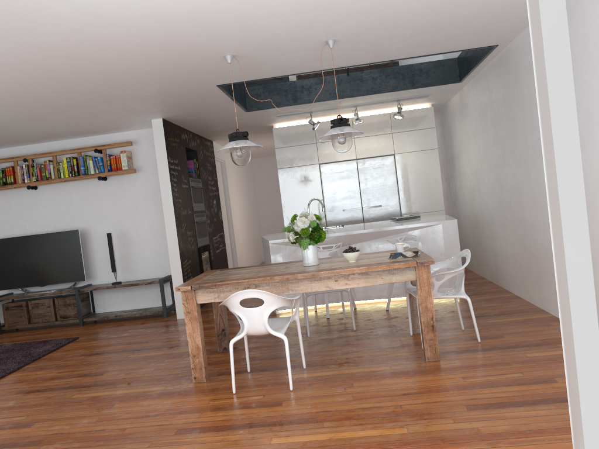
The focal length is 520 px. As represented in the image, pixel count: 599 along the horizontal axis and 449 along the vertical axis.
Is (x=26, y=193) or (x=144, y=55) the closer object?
(x=144, y=55)

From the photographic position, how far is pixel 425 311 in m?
3.72

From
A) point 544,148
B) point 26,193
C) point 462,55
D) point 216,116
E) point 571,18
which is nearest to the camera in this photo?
point 544,148

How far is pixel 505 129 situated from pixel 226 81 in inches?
112

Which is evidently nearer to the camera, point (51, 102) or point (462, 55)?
point (51, 102)

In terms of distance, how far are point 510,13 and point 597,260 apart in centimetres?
197

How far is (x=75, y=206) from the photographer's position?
713 cm

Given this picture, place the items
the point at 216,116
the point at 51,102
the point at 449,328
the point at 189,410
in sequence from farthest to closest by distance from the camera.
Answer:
the point at 216,116
the point at 51,102
the point at 449,328
the point at 189,410

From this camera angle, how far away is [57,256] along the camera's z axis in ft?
22.9

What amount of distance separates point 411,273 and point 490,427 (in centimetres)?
131

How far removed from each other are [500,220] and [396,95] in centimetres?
212

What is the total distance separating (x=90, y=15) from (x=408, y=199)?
216 inches

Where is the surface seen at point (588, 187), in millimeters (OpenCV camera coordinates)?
(2034, -261, 3647)

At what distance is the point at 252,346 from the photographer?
15.6ft

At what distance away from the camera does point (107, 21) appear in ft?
10.6

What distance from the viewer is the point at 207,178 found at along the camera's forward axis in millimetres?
8255

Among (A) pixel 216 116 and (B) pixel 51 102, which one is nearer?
(B) pixel 51 102

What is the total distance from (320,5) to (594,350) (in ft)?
8.55

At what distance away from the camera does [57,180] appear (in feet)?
22.9

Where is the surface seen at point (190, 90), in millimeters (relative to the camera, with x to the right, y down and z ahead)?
(-1098, -1345, 5219)

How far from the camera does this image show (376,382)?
3449 millimetres

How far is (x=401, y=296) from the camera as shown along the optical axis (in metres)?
5.90

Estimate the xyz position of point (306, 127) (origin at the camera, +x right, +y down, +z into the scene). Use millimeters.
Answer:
(110, -1460, 7777)
